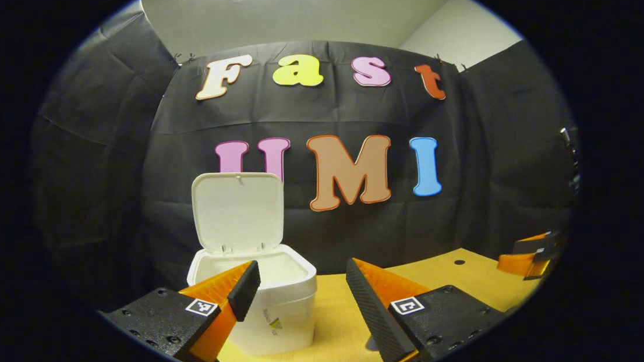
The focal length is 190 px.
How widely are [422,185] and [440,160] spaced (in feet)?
0.518

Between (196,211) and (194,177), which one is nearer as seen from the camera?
(196,211)

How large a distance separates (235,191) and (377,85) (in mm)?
719

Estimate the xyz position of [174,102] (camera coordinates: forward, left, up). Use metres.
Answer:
(0.625, 0.738, 0.455)

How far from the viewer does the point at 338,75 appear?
0.681 metres

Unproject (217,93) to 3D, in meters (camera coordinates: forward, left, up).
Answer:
(0.650, 0.466, 0.451)

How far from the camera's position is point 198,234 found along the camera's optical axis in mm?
292

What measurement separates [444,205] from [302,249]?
0.640 m

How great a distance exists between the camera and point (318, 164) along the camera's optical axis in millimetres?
628

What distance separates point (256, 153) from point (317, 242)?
1.441 ft

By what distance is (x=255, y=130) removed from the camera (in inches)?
25.06

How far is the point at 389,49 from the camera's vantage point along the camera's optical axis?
67.9 cm

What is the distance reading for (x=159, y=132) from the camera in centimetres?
60.6

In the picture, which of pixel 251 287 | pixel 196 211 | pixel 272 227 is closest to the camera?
pixel 251 287

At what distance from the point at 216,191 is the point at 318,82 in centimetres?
64.5

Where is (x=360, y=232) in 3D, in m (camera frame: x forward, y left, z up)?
(0.674, -0.151, -0.224)

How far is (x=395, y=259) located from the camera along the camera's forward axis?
0.692 m

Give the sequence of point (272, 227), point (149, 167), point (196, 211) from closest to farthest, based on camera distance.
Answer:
point (196, 211), point (272, 227), point (149, 167)

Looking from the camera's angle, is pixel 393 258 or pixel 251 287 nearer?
pixel 251 287

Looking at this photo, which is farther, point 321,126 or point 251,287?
point 321,126

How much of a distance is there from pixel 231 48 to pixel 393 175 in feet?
3.840

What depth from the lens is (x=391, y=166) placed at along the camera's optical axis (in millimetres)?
666

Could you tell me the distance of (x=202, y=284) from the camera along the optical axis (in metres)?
0.082
